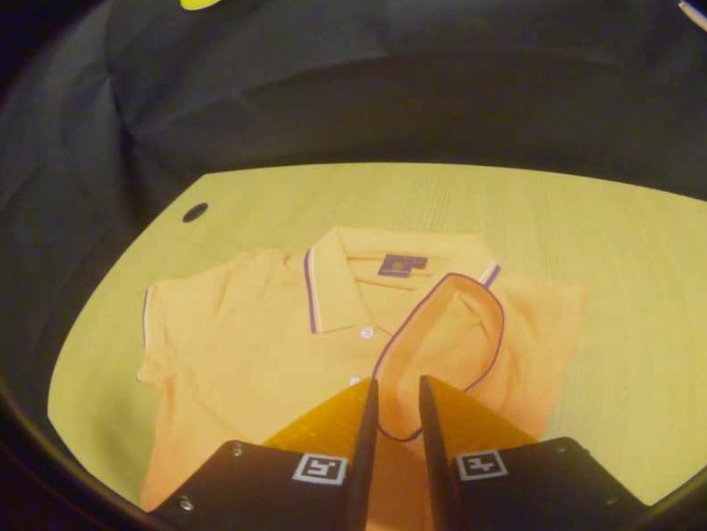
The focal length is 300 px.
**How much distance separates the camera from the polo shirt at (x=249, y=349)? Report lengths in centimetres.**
Estimated at 22.3cm.

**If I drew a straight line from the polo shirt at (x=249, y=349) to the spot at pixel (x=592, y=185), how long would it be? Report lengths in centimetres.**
About 51.1cm, straight-line.

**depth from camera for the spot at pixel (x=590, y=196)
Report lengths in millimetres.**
Roughly 298mm.

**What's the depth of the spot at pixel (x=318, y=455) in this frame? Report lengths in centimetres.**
Looks like 7.1cm.

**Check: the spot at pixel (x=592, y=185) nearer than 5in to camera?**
no

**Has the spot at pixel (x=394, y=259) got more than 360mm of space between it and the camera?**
no

